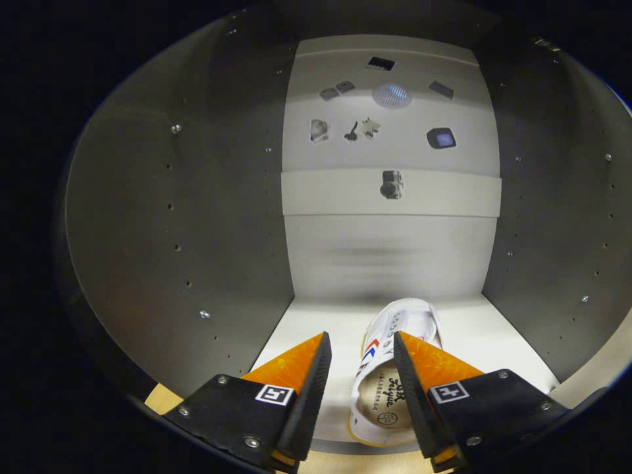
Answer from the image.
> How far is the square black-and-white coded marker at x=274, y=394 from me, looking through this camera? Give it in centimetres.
6.5
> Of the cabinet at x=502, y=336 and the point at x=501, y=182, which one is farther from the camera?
point at x=501, y=182
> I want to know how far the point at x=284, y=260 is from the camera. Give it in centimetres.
31.9
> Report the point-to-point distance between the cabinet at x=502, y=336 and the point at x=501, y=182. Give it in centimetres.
25.8
